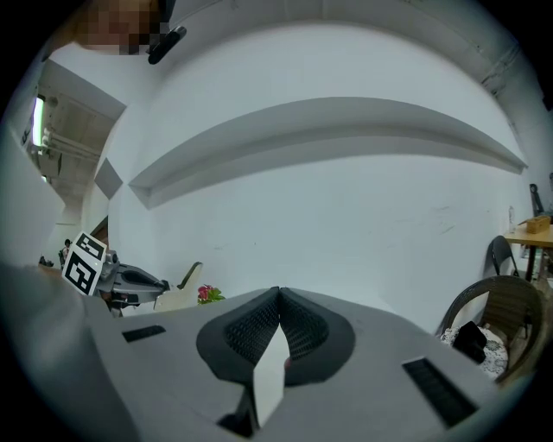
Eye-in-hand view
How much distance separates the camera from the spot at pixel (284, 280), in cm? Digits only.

47.8

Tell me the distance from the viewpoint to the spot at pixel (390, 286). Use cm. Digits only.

40.0

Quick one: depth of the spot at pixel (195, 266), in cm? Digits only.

22.9

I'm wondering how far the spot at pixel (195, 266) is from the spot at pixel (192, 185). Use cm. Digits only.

54.0

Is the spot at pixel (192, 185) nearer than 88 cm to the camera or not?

Yes.

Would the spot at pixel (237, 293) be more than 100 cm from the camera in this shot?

No.

